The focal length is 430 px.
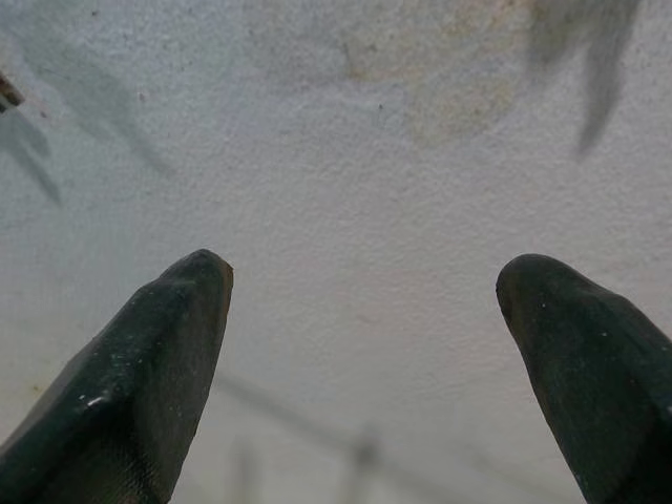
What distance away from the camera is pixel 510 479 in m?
0.282

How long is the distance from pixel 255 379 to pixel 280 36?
0.607 ft

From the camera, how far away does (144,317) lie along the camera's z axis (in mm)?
69

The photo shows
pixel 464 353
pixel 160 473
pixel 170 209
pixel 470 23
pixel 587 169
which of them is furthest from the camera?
pixel 464 353

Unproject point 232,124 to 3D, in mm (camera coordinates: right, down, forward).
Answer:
(-35, -42, 146)

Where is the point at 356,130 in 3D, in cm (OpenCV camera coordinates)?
(0.7, -3.9, 14.4)

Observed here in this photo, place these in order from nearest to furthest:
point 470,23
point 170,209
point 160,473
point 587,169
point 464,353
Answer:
point 160,473 < point 470,23 < point 587,169 < point 170,209 < point 464,353

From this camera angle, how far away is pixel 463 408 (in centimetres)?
23.7

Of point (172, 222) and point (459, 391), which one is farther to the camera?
point (459, 391)

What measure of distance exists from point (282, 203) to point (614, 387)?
0.126 m

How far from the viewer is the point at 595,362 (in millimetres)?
67

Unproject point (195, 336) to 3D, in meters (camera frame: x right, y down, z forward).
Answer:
(-0.025, 0.017, 0.078)

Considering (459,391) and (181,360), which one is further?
(459,391)

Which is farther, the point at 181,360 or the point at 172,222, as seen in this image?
the point at 172,222

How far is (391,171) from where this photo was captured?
5.99 inches

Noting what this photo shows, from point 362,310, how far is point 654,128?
0.129m

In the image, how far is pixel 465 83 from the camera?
13.0 centimetres

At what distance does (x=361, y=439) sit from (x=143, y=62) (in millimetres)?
244

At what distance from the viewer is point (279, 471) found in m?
0.320

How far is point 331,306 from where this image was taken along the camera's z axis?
0.656 ft

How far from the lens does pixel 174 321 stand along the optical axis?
7.0 centimetres

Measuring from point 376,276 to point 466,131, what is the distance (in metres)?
0.073
